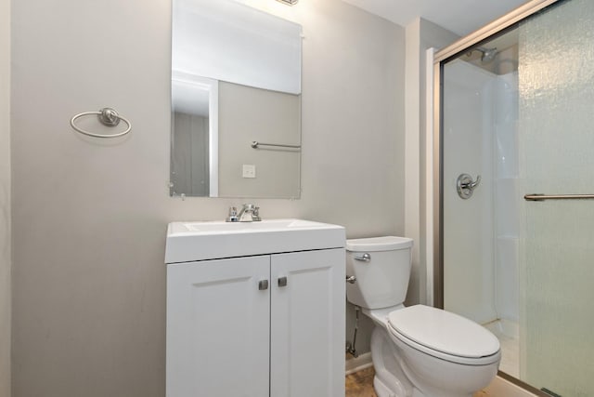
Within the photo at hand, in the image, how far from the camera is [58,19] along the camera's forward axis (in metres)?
0.97

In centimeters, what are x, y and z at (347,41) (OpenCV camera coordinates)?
(30, -92, 156)

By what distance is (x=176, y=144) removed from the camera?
3.80 feet

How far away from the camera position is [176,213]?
1149 millimetres

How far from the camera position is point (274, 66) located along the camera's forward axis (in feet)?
4.49

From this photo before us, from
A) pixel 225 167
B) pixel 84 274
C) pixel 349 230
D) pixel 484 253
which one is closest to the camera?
pixel 84 274

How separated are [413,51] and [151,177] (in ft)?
5.67

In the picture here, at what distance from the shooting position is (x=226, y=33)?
1262mm

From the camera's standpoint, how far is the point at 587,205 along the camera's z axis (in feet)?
4.10

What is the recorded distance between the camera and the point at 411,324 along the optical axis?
1138 mm

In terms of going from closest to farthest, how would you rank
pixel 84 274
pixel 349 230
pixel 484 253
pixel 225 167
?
pixel 84 274 < pixel 225 167 < pixel 349 230 < pixel 484 253

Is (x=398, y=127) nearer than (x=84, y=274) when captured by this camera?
No

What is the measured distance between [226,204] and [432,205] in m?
1.27

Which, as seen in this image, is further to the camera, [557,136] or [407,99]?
[407,99]

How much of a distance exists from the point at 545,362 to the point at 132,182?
2110 millimetres

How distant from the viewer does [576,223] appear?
1.29 m

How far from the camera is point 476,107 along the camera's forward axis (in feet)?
6.31

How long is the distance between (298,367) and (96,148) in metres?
1.12

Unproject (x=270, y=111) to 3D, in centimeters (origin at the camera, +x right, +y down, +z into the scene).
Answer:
(-14, -45, 136)

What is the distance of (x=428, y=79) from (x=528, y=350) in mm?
1634

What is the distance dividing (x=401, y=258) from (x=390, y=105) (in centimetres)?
97

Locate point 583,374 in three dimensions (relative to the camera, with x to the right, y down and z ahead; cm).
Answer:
(134, 82, 124)

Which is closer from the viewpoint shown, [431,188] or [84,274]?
[84,274]
